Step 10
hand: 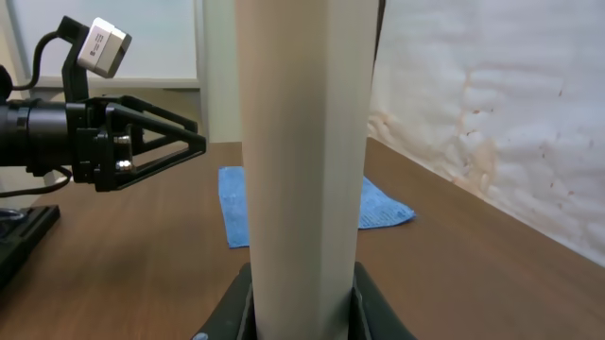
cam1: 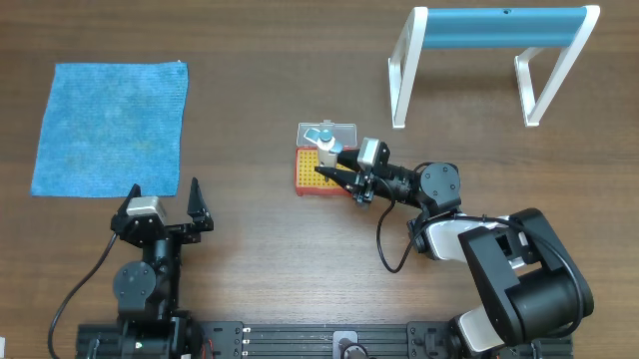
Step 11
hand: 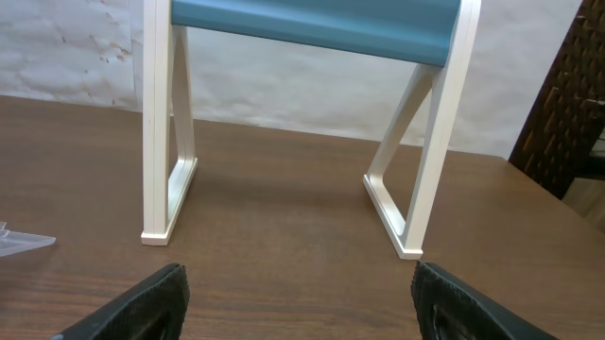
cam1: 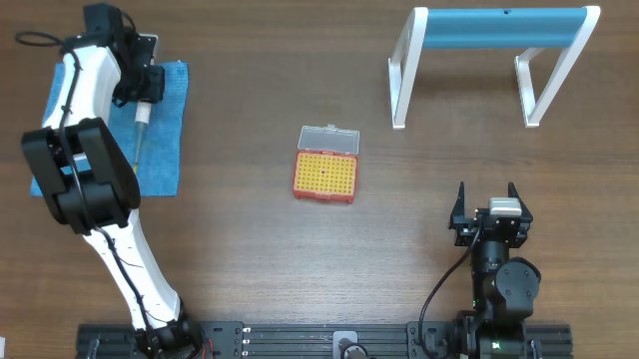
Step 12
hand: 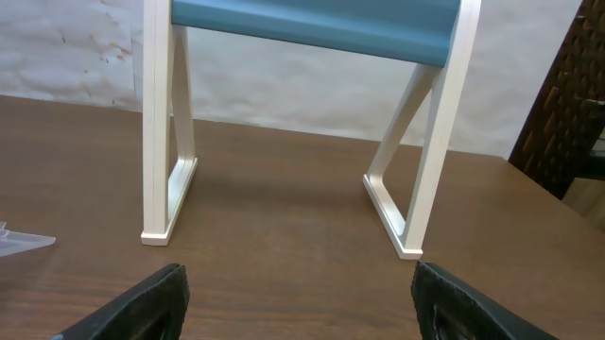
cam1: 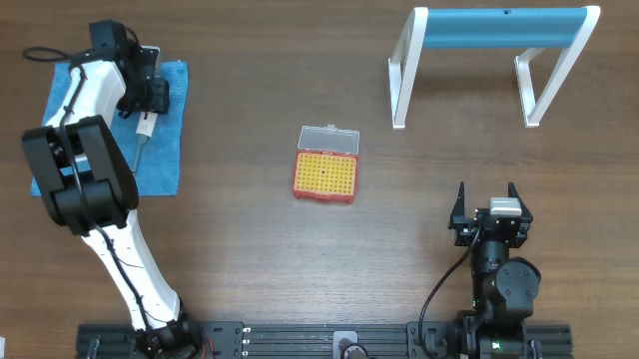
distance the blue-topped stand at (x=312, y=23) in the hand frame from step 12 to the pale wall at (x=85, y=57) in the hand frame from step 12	477 mm
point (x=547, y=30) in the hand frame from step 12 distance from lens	604 mm
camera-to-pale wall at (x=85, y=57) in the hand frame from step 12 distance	544 mm
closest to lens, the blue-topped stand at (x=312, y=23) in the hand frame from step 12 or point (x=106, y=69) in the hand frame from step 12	The blue-topped stand at (x=312, y=23) in the hand frame from step 12
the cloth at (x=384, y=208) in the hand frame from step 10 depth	550 mm
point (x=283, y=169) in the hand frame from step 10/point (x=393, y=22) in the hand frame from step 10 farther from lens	Point (x=393, y=22) in the hand frame from step 10
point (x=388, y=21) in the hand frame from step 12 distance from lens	288 mm
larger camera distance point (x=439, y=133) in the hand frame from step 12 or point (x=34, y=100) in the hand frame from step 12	Point (x=34, y=100) in the hand frame from step 12
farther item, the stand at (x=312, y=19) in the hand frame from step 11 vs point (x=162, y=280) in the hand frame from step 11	The stand at (x=312, y=19) in the hand frame from step 11
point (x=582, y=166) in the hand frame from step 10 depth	450 mm
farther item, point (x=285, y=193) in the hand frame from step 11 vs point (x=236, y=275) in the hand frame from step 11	Point (x=285, y=193) in the hand frame from step 11
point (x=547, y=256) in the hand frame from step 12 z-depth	418 mm
